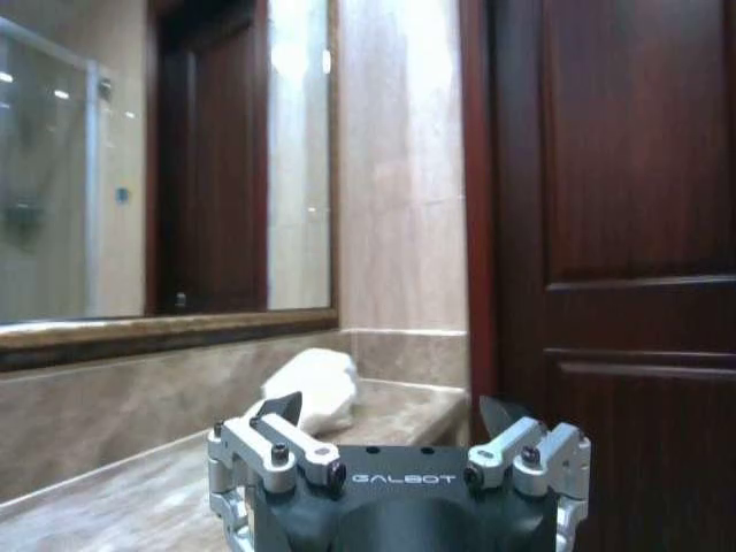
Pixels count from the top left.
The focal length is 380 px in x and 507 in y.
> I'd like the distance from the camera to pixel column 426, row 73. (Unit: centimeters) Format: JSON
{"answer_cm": 116.3}
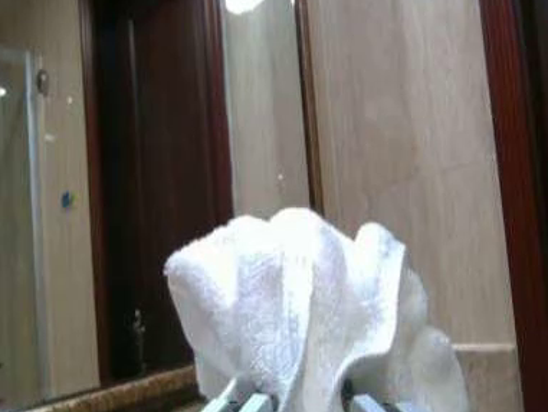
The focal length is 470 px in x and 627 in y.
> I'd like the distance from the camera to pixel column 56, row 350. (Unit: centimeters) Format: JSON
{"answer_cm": 200.5}
